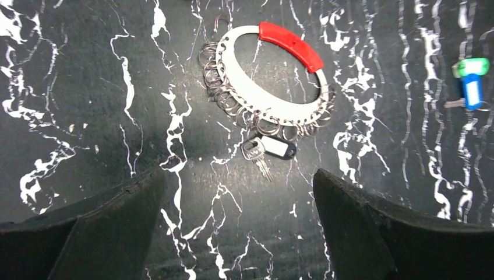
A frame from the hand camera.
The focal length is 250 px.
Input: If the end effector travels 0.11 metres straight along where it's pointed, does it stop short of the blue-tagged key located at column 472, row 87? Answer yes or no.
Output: yes
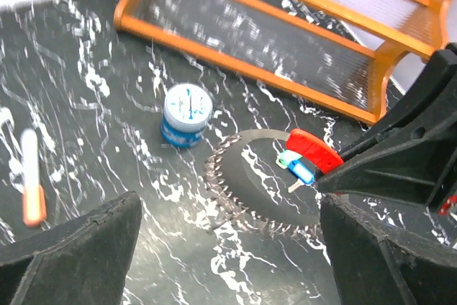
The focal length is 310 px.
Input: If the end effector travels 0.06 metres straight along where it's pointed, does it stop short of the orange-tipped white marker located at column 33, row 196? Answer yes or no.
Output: yes
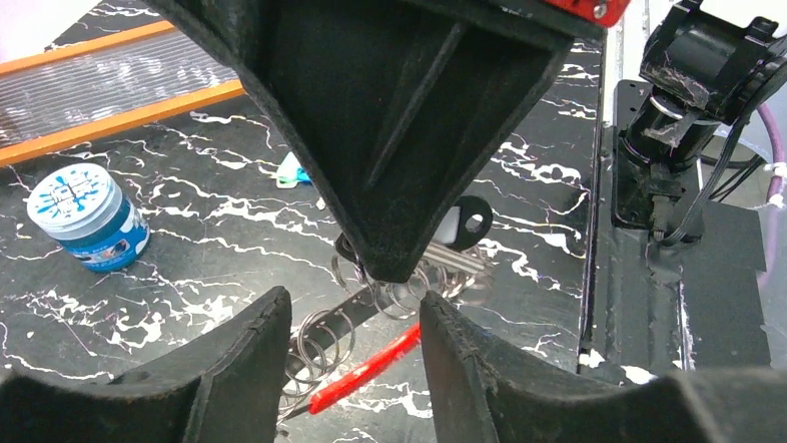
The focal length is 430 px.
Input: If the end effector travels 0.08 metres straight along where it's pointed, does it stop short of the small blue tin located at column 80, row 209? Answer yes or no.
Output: yes
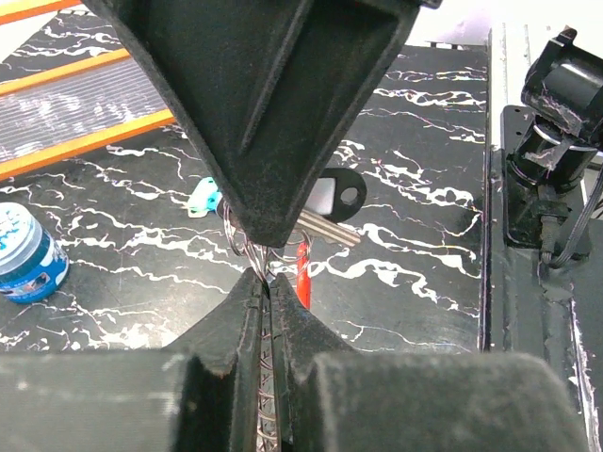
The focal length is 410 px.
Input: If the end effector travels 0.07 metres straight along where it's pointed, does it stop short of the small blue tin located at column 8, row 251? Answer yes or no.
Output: yes
